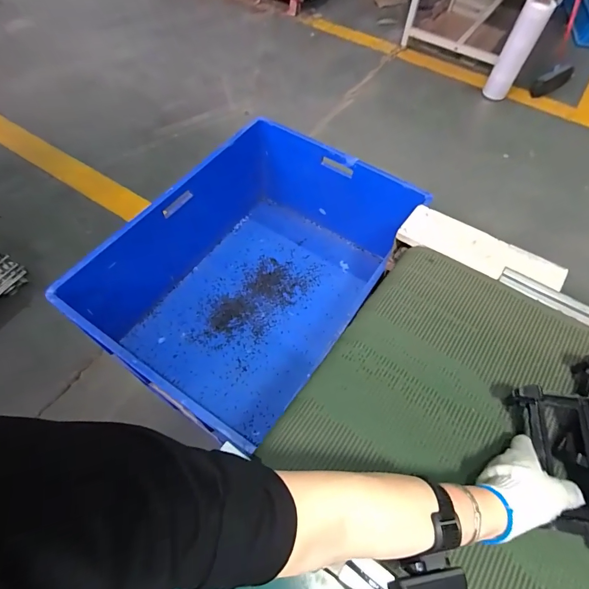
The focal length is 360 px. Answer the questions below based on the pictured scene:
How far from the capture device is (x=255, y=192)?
1293 mm

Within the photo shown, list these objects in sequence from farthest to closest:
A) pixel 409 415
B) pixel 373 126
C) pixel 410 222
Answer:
pixel 373 126 > pixel 410 222 > pixel 409 415

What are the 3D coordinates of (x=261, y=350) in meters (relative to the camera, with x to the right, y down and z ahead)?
(-0.101, 0.168, 1.096)

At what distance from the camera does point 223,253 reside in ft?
4.10

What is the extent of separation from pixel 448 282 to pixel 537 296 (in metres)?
0.16

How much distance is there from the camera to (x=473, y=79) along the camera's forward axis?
2.34 m

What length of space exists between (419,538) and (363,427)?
0.20 meters

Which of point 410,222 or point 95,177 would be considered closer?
point 410,222

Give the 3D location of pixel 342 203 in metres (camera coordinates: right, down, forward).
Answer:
(0.158, -0.297, 1.189)

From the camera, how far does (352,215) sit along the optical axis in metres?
1.20

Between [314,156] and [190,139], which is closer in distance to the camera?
[314,156]

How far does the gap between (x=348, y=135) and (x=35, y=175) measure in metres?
1.70

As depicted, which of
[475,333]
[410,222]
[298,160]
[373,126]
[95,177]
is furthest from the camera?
[373,126]

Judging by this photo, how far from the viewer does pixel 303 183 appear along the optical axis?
1.24 m

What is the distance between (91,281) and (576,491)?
0.97 metres

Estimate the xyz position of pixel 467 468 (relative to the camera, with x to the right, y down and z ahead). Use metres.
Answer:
(0.236, 0.237, 0.495)

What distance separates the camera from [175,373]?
1041mm

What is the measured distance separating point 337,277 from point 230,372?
46.3 cm

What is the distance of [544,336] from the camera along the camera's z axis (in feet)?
2.00

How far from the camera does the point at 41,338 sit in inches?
59.85

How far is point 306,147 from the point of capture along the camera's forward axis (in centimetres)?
111.4

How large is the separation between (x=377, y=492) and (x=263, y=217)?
1112 millimetres

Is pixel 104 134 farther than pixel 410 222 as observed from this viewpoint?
Yes
